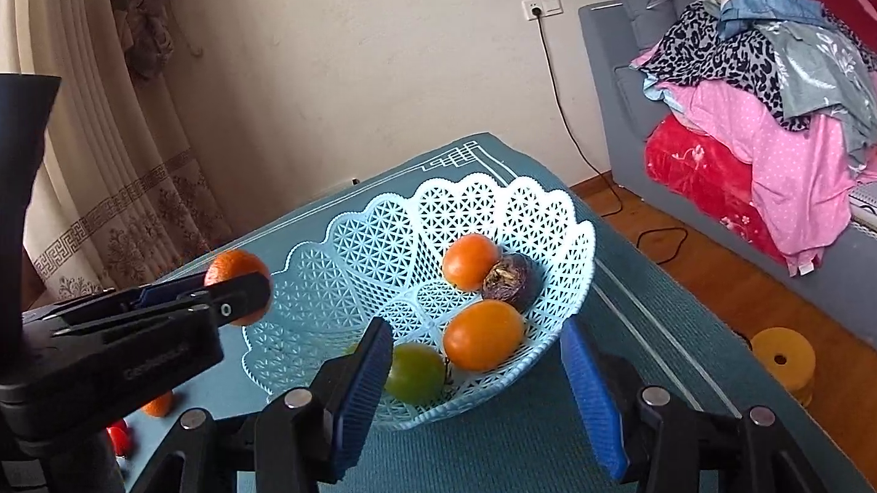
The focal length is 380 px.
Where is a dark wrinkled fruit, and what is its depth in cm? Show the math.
Location: (512, 282)
Opposite edges: (490, 271), (540, 290)
Size in pixels = √((540 - 490)² + (290 - 271)²) = 53 px
Actual size ≈ 3.2 cm
Depth = focal length × actual size / size in pixels = 380 × 3.2 / 53 = 22.9 cm
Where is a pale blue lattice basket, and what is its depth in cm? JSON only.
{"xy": [376, 263], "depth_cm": 29.4}
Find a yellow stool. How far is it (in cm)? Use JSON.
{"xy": [780, 349], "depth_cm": 65.5}
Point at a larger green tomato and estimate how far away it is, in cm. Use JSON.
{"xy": [417, 374], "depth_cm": 17.5}
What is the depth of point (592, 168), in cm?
176.1
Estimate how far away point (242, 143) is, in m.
1.27
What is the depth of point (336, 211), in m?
0.48
